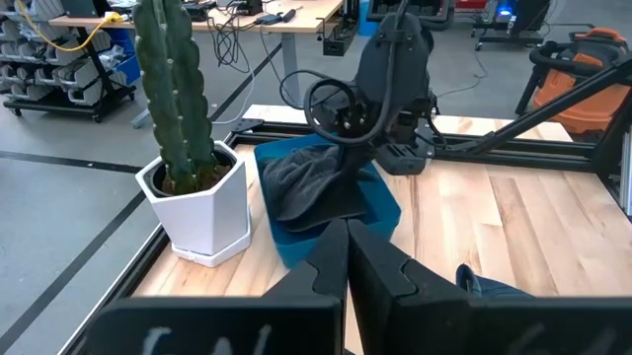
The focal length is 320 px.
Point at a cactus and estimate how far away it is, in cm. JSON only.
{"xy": [168, 50], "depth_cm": 32.1}
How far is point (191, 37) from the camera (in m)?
0.338
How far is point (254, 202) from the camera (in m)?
0.589
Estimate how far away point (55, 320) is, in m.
1.402
